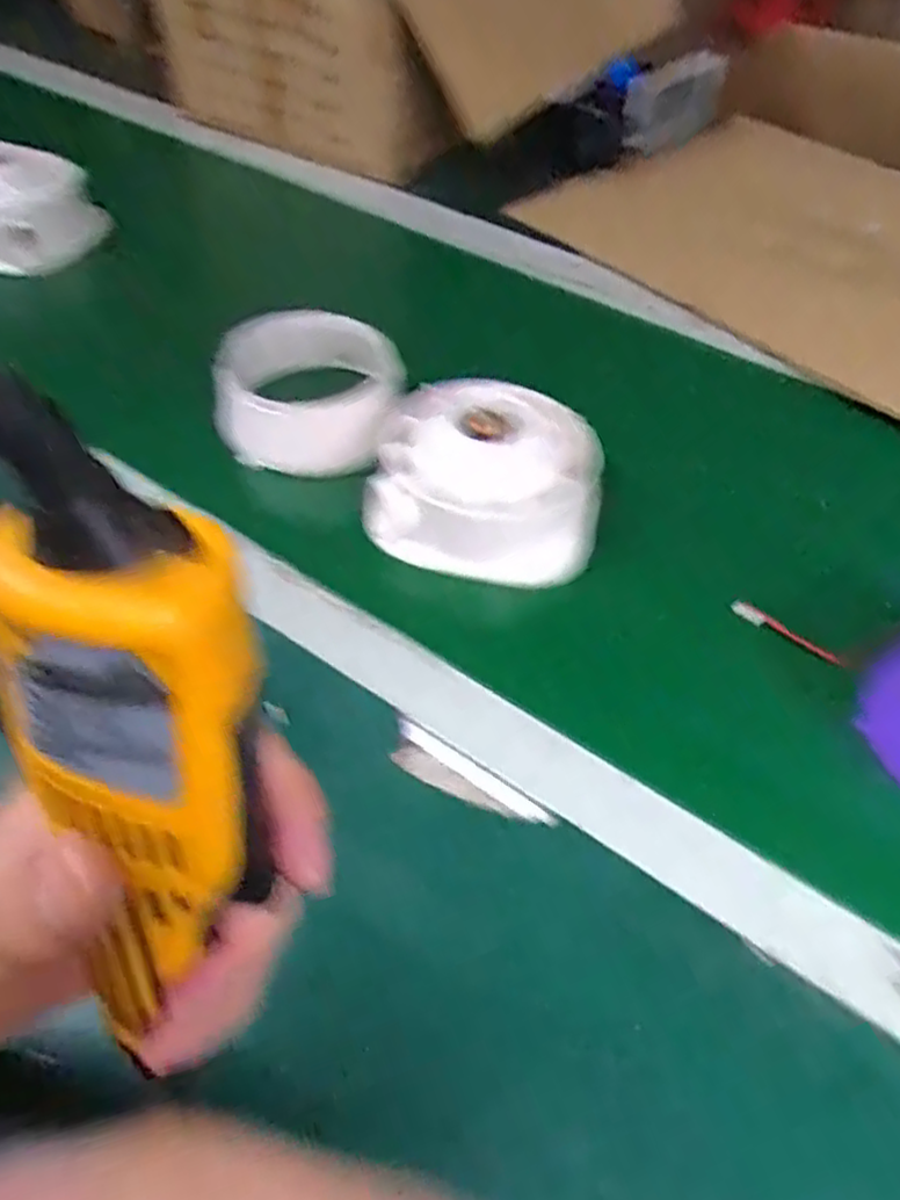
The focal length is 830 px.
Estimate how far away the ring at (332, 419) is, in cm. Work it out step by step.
Opposite edges: (212, 379), (406, 379)
True size: about 13.7 cm
Size in pixels = 406 - 212 = 194 px
Distance = focal length * true size / size in pixels = 830 * 13.7 / 194 = 58.6 cm
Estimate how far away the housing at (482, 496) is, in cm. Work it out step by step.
Opposite edges: (364, 491), (601, 491)
True size: about 15.0 cm
Size in pixels = 601 - 364 = 237 px
Distance = focal length * true size / size in pixels = 830 * 15.0 / 237 = 52.5 cm
